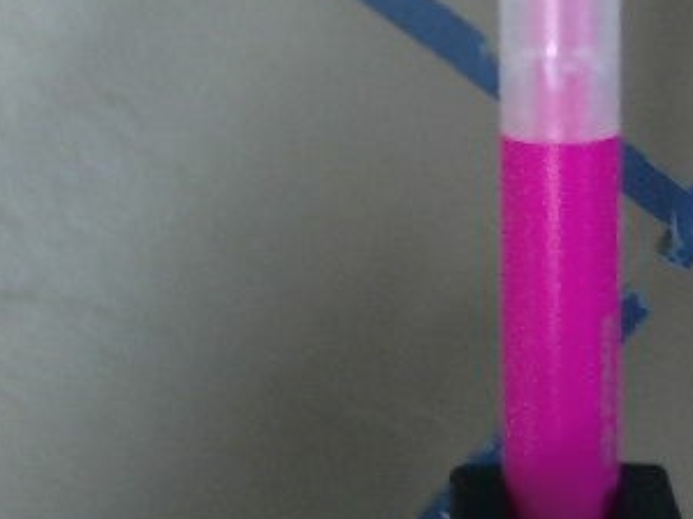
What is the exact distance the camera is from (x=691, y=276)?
24.0 centimetres

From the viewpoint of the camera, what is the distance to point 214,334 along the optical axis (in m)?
0.25

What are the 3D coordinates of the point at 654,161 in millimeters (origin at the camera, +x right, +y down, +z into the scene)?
(69, -22, 233)

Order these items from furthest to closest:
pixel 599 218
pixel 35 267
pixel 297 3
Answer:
1. pixel 35 267
2. pixel 297 3
3. pixel 599 218

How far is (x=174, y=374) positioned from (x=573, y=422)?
138 mm

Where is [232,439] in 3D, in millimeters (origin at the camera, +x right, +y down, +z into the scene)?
(-26, 41, 262)

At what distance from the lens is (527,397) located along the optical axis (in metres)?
0.14

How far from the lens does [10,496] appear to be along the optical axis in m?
0.27

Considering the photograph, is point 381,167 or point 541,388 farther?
point 381,167

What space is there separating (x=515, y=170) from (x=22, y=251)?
0.15 m

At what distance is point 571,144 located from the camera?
132 mm

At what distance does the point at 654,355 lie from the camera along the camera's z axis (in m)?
0.25

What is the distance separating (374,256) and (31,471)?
3.78 inches

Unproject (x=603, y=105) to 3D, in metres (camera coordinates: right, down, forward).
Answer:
(0.032, -0.019, 0.133)

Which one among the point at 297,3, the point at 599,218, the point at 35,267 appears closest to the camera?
the point at 599,218

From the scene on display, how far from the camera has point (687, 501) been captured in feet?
0.84

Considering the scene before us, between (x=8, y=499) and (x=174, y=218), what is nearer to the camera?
(x=174, y=218)

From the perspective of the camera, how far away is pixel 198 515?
26.8 cm

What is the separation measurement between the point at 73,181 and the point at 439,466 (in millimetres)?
106

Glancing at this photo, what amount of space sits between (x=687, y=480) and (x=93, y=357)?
0.14 m

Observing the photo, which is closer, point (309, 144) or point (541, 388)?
point (541, 388)

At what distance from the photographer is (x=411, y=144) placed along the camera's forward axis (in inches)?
9.34
